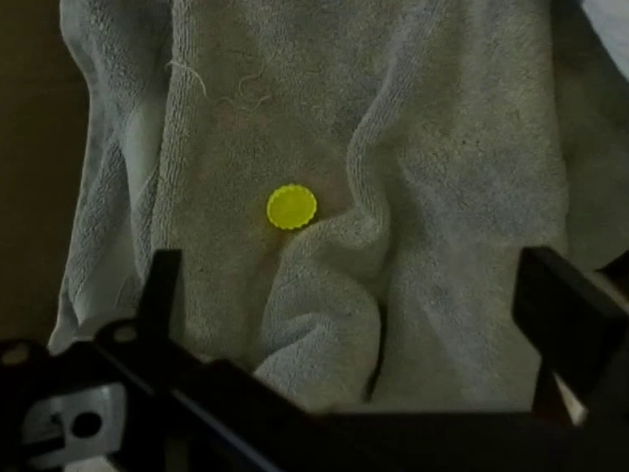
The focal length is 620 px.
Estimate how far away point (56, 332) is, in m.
0.394
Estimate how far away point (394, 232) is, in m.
0.394
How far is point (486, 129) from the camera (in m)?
0.345
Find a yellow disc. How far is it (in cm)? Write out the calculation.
Location: (290, 203)
Endpoints: (268, 218), (313, 195)
Span in pixels = √((313 - 268)² + (218 - 195)²) = 51 px
Real span ≈ 3.2 cm
Depth = focal length × real span / span in pixels = 620 × 3.2 / 51 = 38.9 cm
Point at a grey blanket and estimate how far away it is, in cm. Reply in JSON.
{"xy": [306, 24], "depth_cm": 35.0}
